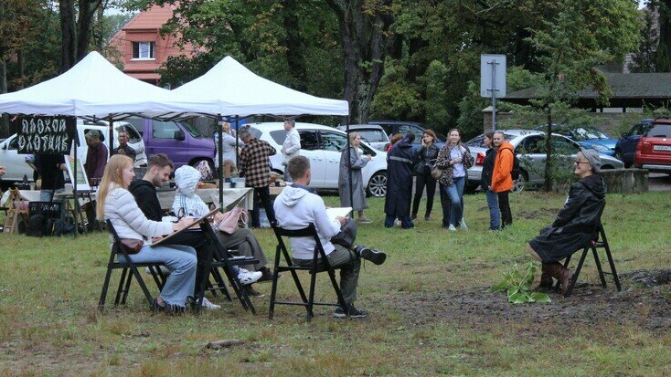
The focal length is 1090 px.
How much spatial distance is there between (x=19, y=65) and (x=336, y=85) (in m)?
12.8

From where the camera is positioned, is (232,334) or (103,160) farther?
(103,160)

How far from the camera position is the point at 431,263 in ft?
45.0

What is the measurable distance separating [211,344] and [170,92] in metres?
9.61

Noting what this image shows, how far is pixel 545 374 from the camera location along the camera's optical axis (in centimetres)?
678

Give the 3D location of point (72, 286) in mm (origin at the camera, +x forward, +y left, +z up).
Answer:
(11308, 2724, -1014)

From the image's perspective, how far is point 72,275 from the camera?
12369 millimetres

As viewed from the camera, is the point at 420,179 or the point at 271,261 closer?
the point at 271,261

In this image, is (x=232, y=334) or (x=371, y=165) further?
(x=371, y=165)

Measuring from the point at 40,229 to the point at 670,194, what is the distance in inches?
556

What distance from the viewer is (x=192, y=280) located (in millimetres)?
9355

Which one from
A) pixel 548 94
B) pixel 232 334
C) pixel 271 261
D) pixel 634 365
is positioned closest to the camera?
pixel 634 365

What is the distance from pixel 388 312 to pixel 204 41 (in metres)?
38.7

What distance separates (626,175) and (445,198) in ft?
28.5

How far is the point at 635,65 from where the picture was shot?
5873cm

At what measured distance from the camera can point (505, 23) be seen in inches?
1447

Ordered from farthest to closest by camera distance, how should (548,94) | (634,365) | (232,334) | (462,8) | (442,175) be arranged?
(462,8) > (548,94) > (442,175) > (232,334) > (634,365)

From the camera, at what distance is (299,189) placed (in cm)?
888

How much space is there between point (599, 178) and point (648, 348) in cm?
297

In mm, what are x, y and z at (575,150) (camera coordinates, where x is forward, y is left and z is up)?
(24263, -5324, 852)

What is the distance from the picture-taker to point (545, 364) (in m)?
7.09

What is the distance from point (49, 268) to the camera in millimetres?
13015

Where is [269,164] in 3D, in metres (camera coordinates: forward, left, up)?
(17.04, 1.03, 0.37)
